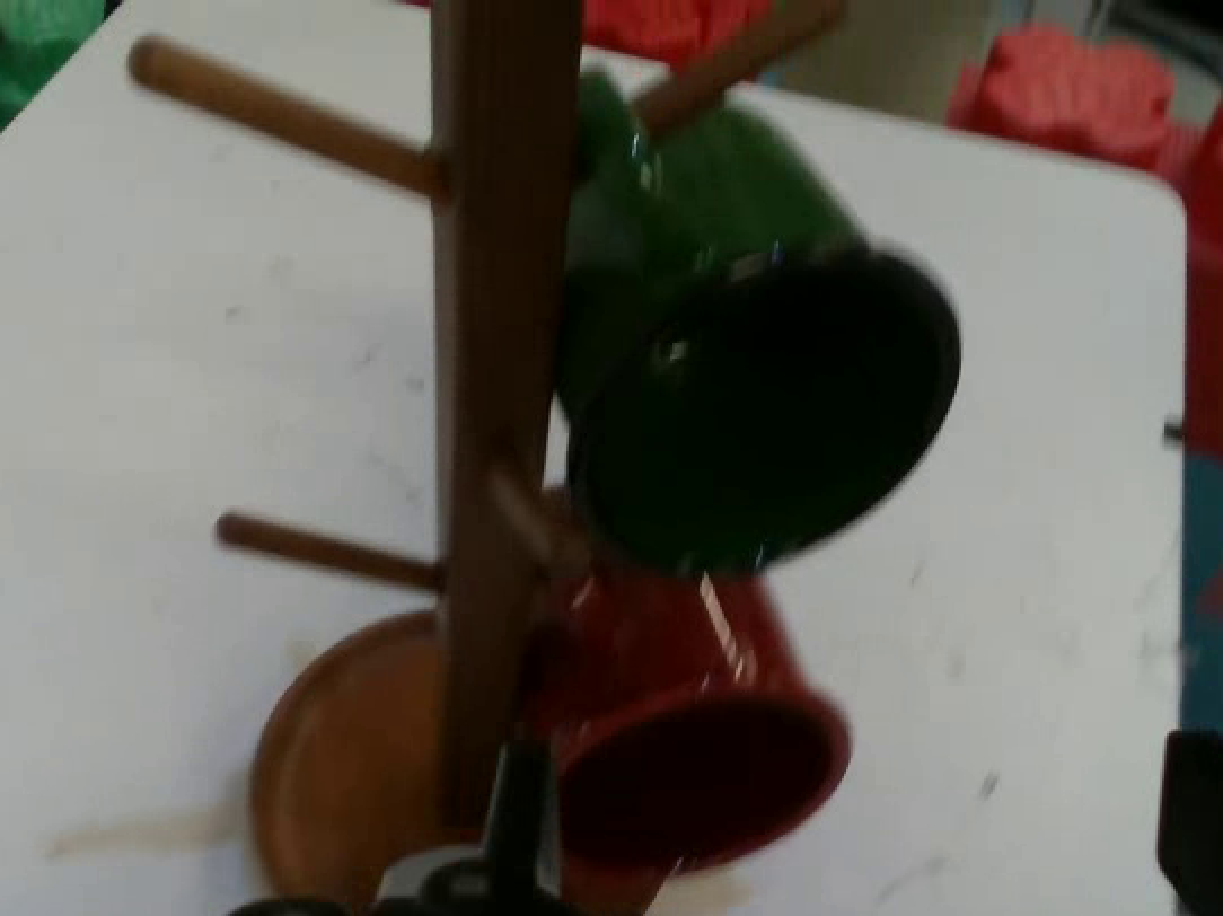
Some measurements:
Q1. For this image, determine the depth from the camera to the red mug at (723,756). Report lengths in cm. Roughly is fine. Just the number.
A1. 44

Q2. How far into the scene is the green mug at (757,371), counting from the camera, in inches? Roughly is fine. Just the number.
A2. 13

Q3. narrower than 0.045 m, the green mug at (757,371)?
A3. no

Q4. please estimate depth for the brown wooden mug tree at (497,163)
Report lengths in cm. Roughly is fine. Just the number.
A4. 25

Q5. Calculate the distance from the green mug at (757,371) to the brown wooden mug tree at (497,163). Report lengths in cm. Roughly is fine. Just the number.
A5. 10

